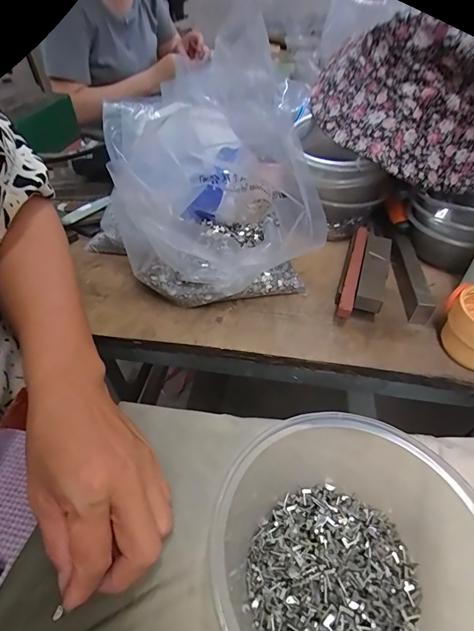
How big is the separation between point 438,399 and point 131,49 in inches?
44.83

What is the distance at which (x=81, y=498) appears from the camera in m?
0.18

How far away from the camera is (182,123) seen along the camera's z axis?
37.9cm

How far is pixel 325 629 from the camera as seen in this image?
196 mm

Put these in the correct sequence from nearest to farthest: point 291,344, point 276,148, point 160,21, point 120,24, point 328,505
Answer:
point 328,505 → point 291,344 → point 276,148 → point 120,24 → point 160,21

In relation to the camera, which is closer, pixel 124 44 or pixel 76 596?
pixel 76 596

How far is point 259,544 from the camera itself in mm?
233

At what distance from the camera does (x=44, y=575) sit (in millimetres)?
216

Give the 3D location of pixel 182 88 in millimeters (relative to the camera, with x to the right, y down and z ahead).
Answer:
(-60, -254, 402)

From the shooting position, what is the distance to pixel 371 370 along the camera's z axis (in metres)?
0.31

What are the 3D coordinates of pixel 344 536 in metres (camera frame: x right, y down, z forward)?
(0.067, 0.138, 0.224)

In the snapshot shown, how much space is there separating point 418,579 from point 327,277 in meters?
0.28

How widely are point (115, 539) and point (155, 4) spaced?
4.253ft

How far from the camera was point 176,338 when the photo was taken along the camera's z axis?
324mm

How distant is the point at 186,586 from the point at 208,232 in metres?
0.32

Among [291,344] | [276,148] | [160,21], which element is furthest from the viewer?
[160,21]

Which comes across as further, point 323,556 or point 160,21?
point 160,21

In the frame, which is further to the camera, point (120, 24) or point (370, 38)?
point (120, 24)

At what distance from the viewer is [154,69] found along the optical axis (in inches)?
33.99

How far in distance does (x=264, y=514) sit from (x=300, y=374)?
14.3 cm

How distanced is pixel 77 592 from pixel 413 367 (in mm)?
280

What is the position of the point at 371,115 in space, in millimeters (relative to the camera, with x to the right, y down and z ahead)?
(131, -196, 353)

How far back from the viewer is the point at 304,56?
108.6 centimetres
